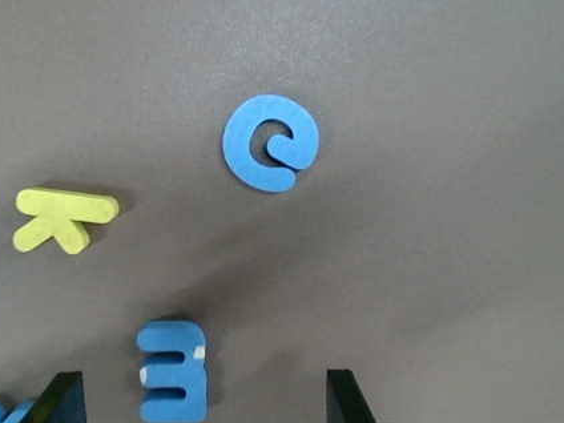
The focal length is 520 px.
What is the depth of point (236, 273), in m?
0.18
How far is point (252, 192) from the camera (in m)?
0.18
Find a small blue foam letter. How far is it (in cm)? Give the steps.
Location: (172, 373)
Opposite edges: (140, 372), (204, 372)
Size in the image = 204 − 140 = 64 px
Real size ≈ 2.3 cm
Distance = focal length × real size ÷ size in the image = 520 × 2.3 ÷ 64 = 18.7 cm
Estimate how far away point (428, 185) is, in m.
0.18
